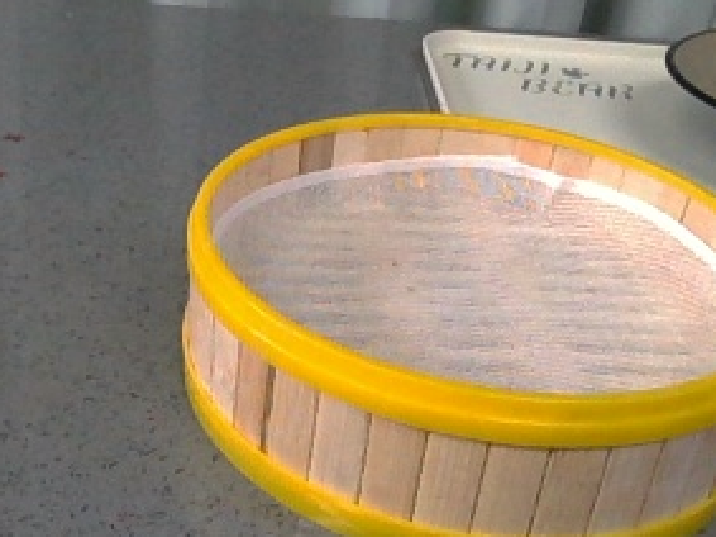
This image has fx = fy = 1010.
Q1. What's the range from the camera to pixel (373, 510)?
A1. about 31.4 cm

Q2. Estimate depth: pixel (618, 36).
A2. about 86.1 cm

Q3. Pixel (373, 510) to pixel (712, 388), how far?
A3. about 10.7 cm

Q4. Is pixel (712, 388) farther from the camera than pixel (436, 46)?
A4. no

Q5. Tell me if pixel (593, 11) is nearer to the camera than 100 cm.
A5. yes

